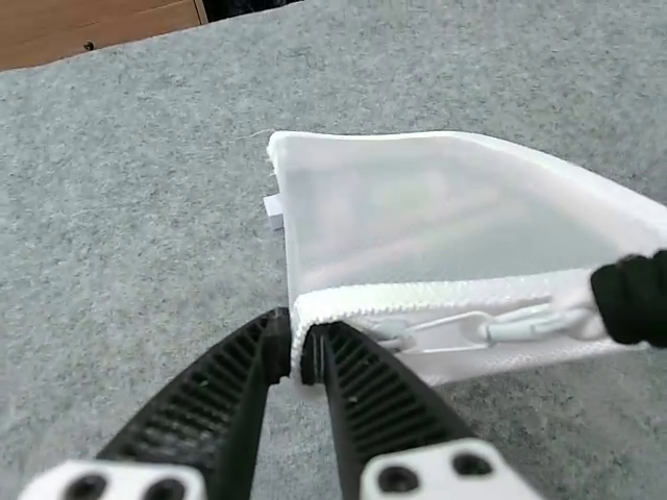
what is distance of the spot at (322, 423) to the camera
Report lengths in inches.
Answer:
9.0
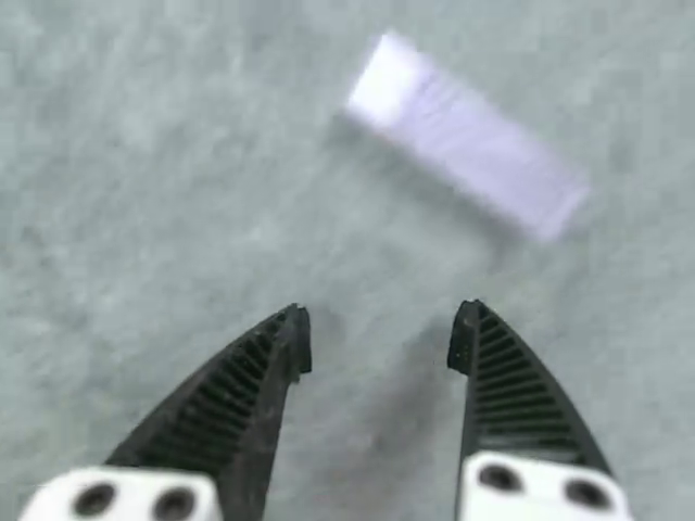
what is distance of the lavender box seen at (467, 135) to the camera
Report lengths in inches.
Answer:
4.8
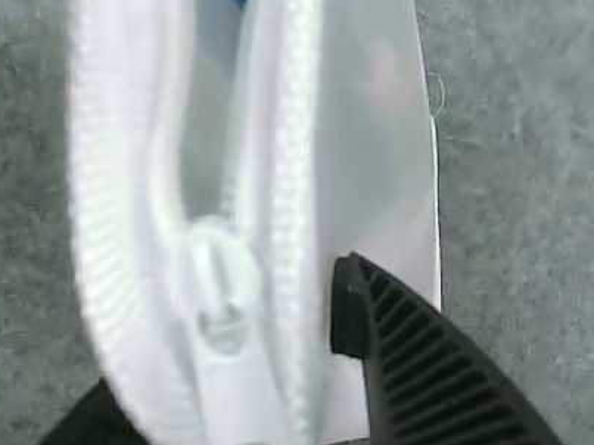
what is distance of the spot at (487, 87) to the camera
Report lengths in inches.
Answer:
11.3
